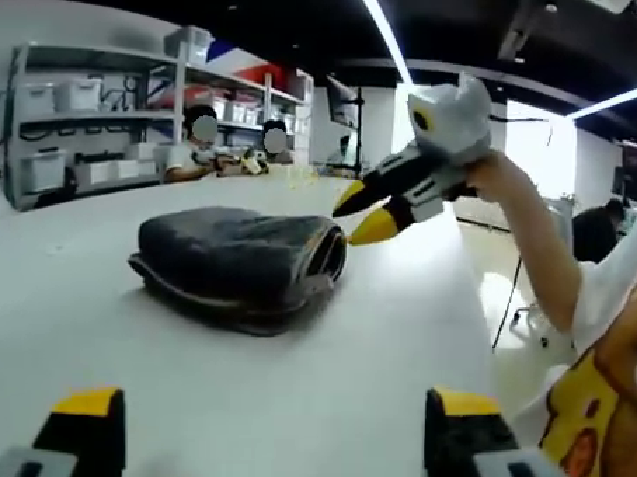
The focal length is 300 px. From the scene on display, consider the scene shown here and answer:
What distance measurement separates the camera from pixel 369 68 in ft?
17.637

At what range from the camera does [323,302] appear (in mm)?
297

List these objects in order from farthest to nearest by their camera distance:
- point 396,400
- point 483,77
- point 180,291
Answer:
point 483,77
point 180,291
point 396,400

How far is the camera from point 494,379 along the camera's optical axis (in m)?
0.187

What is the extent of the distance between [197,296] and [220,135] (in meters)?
3.969

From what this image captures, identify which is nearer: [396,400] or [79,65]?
[396,400]

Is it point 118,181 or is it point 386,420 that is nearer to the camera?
point 386,420

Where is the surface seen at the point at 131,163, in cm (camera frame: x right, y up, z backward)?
(-151.8, 64.8, -202.4)

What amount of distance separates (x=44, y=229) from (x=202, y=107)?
5.276ft

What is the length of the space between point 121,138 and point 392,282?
3035 millimetres

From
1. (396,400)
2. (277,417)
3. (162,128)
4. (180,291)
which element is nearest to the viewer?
(277,417)

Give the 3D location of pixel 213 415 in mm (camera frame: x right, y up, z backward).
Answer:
(-59, -104, -143)

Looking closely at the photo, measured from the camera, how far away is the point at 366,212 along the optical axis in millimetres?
796

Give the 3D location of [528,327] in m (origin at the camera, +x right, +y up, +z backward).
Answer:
(1.620, -0.633, -1.753)

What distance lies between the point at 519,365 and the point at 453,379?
175.1 centimetres

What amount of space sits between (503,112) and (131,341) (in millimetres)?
6514

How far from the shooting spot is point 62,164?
4.681 feet

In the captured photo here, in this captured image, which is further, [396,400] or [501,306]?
[501,306]

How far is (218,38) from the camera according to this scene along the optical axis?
3.239m

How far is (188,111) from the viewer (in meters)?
1.769

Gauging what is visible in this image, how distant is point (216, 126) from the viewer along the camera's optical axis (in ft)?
6.061

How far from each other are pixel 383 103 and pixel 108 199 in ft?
19.136

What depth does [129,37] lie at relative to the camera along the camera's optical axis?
2.081 meters
